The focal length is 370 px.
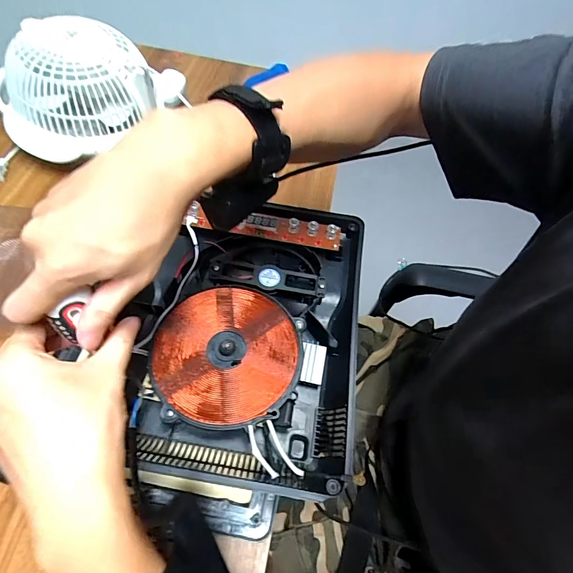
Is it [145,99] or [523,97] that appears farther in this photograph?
[145,99]

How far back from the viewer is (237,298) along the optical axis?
0.424 m

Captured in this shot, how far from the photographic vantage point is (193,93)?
0.745 meters

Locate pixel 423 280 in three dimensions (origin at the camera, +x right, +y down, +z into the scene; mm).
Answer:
(235, -11, 633)

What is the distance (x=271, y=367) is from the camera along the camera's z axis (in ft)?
1.267

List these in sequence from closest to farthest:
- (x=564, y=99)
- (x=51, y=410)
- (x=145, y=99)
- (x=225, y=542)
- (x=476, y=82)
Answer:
(x=51, y=410) < (x=564, y=99) < (x=476, y=82) < (x=225, y=542) < (x=145, y=99)

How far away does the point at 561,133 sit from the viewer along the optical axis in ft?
0.883

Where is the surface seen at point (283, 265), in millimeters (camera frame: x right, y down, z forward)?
(-4, -28, 501)

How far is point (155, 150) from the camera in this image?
0.220 m

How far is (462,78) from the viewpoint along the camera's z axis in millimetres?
292

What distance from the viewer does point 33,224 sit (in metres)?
0.214

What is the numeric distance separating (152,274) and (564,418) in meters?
0.281

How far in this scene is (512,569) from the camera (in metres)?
0.251

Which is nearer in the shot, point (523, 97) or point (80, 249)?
point (80, 249)

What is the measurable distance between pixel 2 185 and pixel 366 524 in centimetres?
73.3

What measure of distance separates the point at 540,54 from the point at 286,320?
0.315 metres

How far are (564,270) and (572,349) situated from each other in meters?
0.057

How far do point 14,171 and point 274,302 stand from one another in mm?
491

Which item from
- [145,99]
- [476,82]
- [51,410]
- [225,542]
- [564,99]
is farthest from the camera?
[145,99]

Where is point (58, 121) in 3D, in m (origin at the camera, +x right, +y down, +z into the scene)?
(-0.332, -0.241, 0.536)

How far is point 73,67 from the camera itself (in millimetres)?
519

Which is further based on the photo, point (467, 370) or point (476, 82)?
point (467, 370)

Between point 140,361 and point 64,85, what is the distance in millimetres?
415
